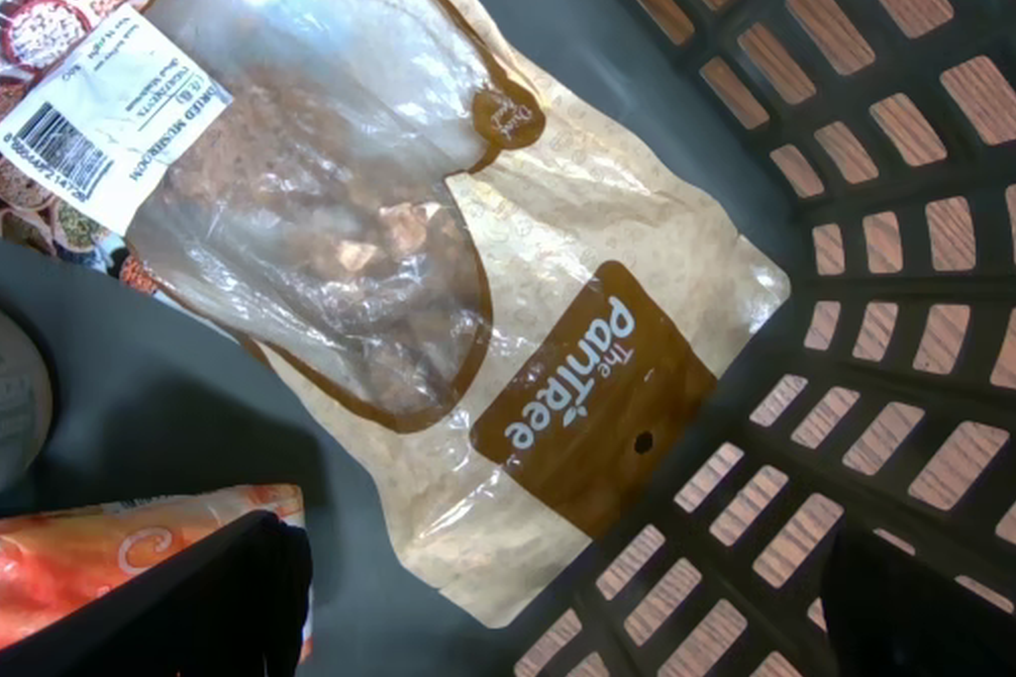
open gripper how much for the white barcode label seen at [118, 112] in centimetres? Reply in plain English.
The estimated width of the white barcode label seen at [118, 112] is 4.8 cm.
Let me know the depth of the white barcode label seen at [118, 112]. Use centimetres. Reply in plain English.
The white barcode label seen at [118, 112] has a depth from the camera of 16.5 cm.
